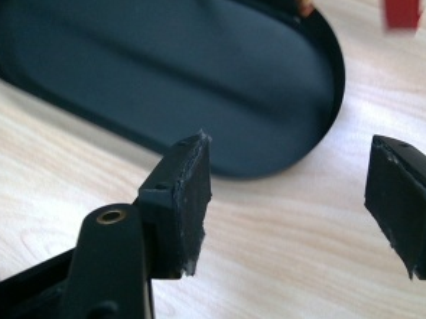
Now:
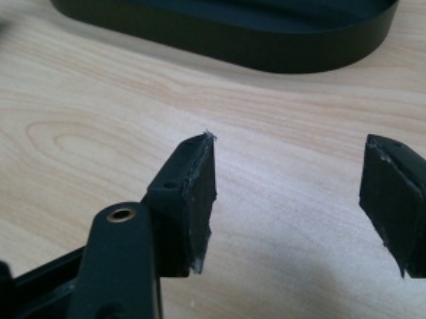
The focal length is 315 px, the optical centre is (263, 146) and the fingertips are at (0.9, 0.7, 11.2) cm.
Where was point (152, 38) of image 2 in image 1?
[109, 127]
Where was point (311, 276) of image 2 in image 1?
out of view
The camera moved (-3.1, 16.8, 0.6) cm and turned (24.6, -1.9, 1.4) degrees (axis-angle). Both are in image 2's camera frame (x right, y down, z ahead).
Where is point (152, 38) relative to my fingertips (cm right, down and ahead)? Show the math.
Same point in image 1: (109, 127)
Lens distortion: small
Corrected for the turn = (109, 127) rotated by (-24.6, 1.9, -1.4) degrees = (113, 271)
Disparity in y = 271 - 38 = 233 px
Pixels from centre = 271 - 146 = 125 px
Depth = (focal length * move down - pixels from centre * move ahead) / disparity = (315 * 16.8 - 125 * 0.6) / 233 = (5292 - 75) / 233 = 5217 / 233 = 22.4 cm
Right of the camera: about -8.0 cm
Down from the camera: about -7.8 cm
Offset = (right, down, depth) - fingertips = (-8.0, -7.8, 22.4) - (0.9, 0.7, 11.2) = (-8.9, -8.5, 11.2) cm
Is that point where the fingertips would close? no
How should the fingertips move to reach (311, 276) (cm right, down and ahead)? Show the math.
Same point in image 1: out of view, so can't triangulate
Depth: about 12.7 cm
Right of the camera = (x - centre x) * depth / focal length = (311 - 263) * 12.7 / 315 = 1.9 cm
Down from the camera = (y - centre y) * depth / focal length = (276 - 146) * 12.7 / 315 = 5.2 cm
Offset = (right, down, depth) - fingertips = (1.9, 5.2, 12.7) - (0.9, 0.7, 11.2) = (1.0, 4.5, 1.5) cm
Is that point where the fingertips would close? no
